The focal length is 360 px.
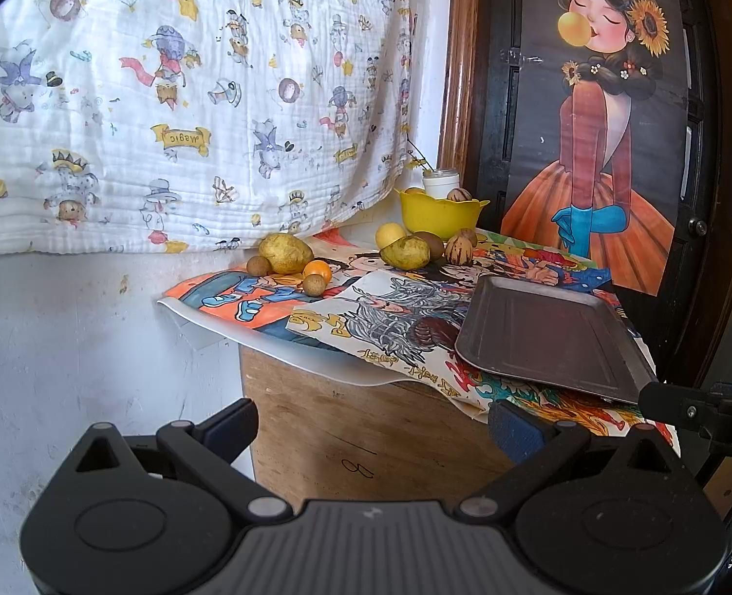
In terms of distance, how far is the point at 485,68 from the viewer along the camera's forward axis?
884 mm

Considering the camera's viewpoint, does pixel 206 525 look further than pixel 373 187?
No

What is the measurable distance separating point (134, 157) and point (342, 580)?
0.351 meters

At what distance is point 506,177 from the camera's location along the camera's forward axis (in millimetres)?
1025

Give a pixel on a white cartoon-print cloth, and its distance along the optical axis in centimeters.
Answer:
(176, 98), 27.7 centimeters

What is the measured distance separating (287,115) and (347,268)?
232 mm

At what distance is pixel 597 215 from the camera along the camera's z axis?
93.3cm

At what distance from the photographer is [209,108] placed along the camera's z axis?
0.316m

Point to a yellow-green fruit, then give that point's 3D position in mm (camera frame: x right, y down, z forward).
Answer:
(285,253), at (-101, -56, 444)

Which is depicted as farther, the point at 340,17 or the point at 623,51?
the point at 623,51

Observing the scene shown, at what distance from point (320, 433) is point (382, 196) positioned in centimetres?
48.3

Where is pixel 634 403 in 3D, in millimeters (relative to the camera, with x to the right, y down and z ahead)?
(211, 81, 216)

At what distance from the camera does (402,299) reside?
418mm

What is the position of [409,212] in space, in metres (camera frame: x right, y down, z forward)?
(0.095, -0.186, 0.768)

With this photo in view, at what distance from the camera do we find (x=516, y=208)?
104.2 cm

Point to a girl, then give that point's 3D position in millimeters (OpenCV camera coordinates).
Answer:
[604,147], at (724, -470, 859)

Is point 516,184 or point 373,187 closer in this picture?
point 373,187

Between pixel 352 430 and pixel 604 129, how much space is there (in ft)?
3.589

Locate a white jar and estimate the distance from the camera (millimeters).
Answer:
(441, 181), 733 millimeters

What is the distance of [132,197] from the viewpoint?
11.00 inches

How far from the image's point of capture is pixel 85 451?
0.065 m
